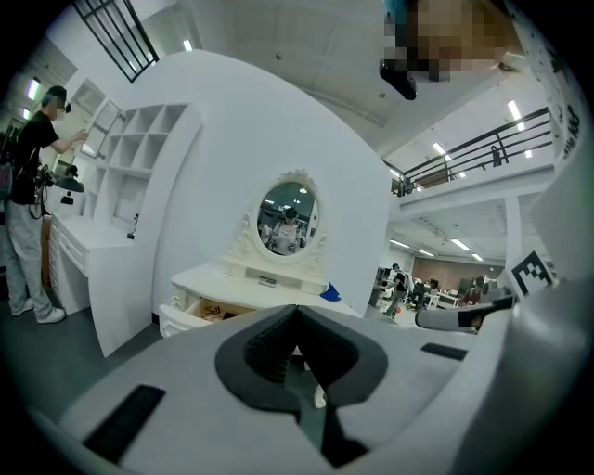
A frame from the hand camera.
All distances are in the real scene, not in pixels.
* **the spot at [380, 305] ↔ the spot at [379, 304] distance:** 2 in
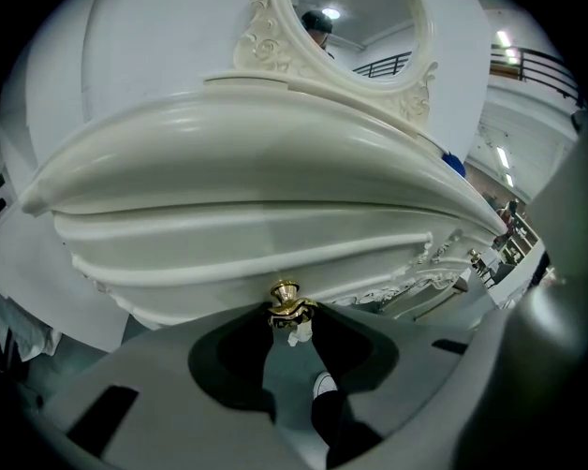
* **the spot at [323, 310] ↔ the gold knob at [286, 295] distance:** 1 in
